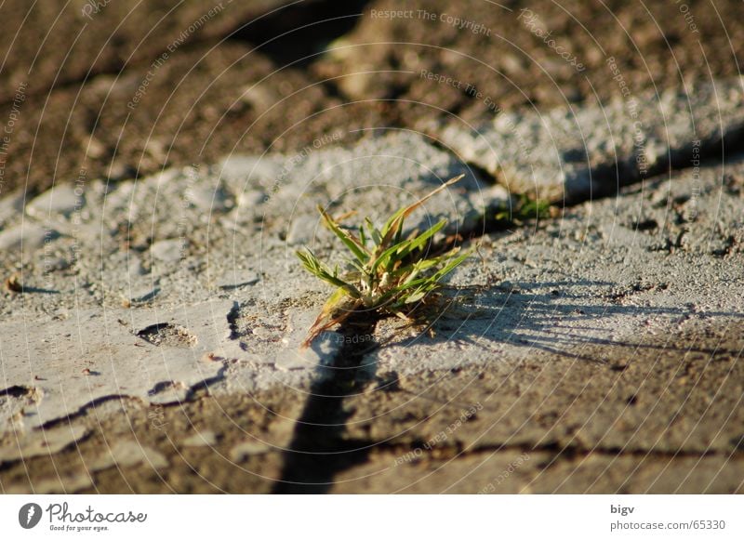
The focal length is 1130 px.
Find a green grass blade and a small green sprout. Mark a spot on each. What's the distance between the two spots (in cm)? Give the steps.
Green grass blade: at (345, 237), depth ≈ 38.6 cm
Small green sprout: at (380, 268), depth ≈ 38.5 cm
Gap across the image ≈ 1.6 cm
Depth gap = 38.6 − 38.5 = 0.1 cm
Distance = √(gap across the image² + depth gap²) = √(1.6² + 0.1²) = 1.6 cm
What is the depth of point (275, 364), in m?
0.364
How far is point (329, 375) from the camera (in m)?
0.359
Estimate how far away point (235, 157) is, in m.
0.506
